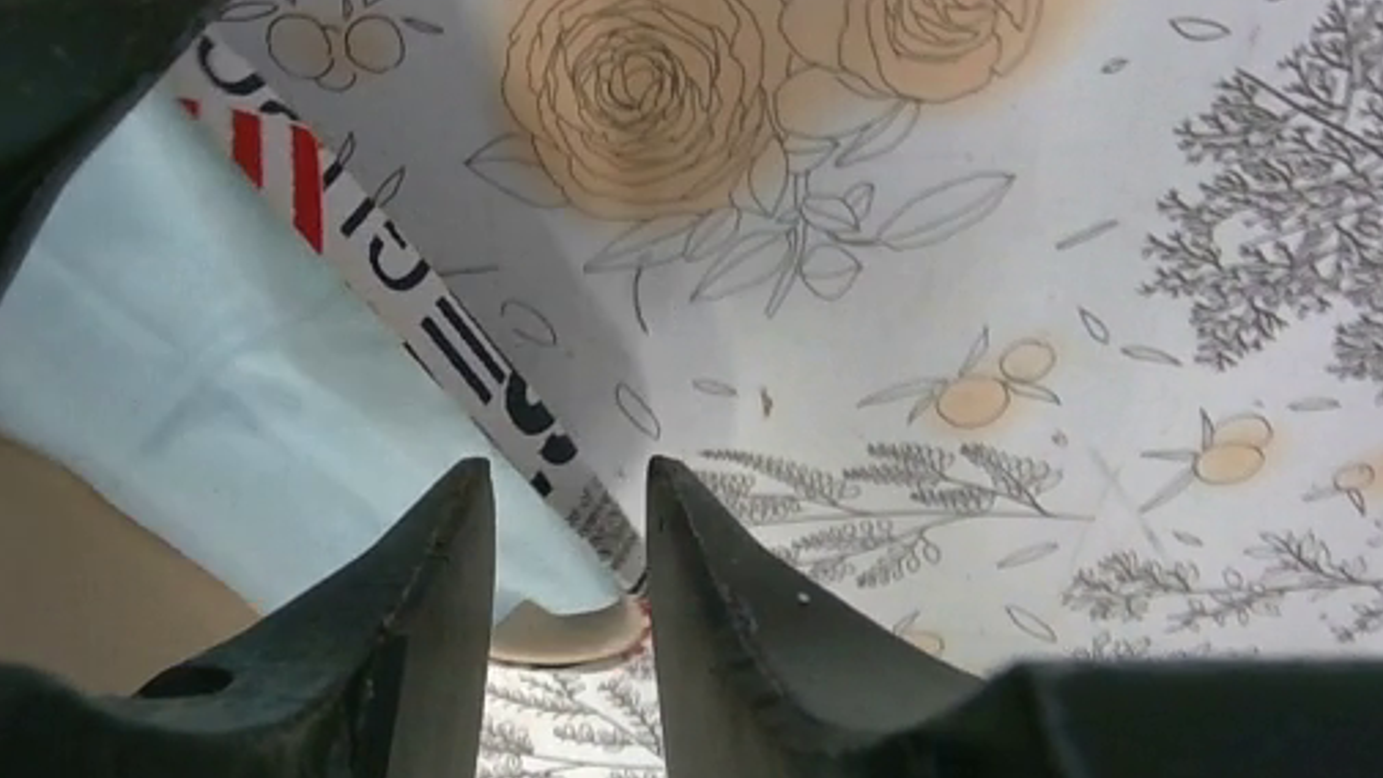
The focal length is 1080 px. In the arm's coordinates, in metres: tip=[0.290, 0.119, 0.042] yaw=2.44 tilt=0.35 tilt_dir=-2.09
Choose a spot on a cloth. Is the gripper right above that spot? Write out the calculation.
Cloth: pixel (209, 368)
Spot straight below the gripper: (577, 369)
Error right in the image ≈ -0.059 m
Error up in the image ≈ 0.002 m
Image right, in the arm's axes = (cos(yaw), sin(yaw)) = (cos(2.44), sin(2.44)) = (-0.764, 0.645)
Image up, in the arm's axes = (-sin(yaw), cos(yaw)) = (-0.645, -0.764)
Move = error right * image right + error up * image up = -0.059 * (-0.764, 0.645) + 0.002 * (-0.645, -0.764) = (0.044, -0.040) m
Target = tip + move = (0.290, 0.119) + (0.044, -0.040) = (0.334, 0.079) m
Distance to move = sqrt(0.044^2 + (-0.040)^2) = 0.059 m
Lined up (within 0.02 m)? 0.059 >= 0.02, so no
